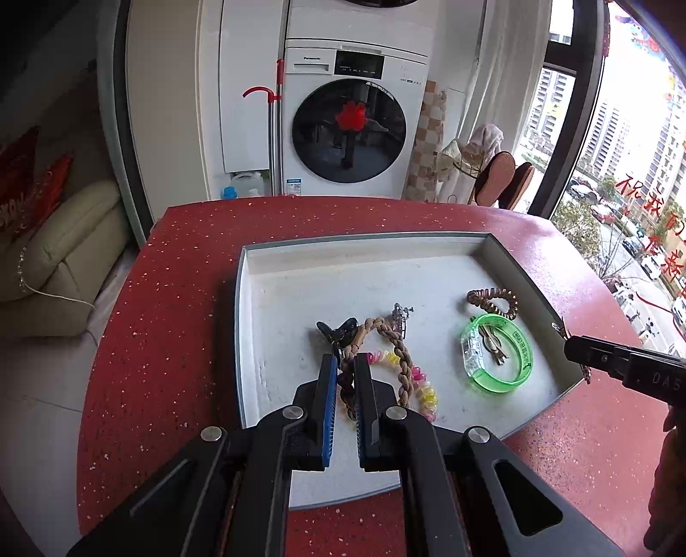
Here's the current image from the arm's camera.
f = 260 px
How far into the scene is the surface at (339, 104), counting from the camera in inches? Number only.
34.6
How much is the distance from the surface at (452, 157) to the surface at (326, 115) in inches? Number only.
21.2
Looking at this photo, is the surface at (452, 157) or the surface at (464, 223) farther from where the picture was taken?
surface at (452, 157)
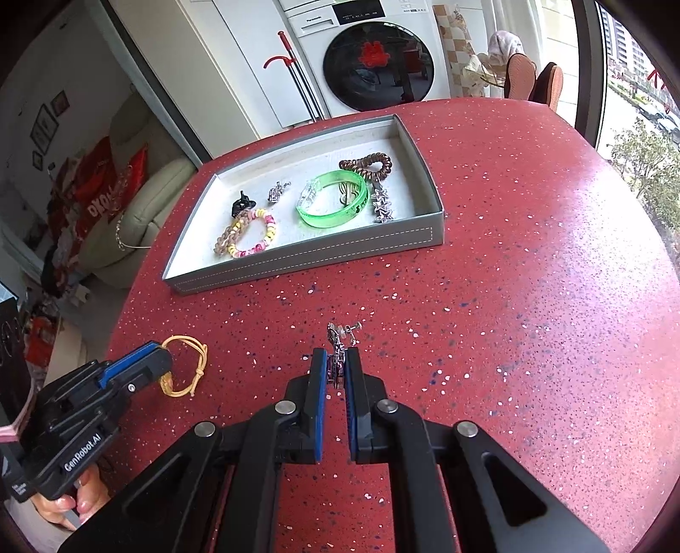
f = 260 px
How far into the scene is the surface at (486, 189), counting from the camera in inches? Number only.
8.5
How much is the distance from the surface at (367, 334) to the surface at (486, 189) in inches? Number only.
7.5
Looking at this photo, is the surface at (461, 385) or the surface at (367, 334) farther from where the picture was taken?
surface at (367, 334)
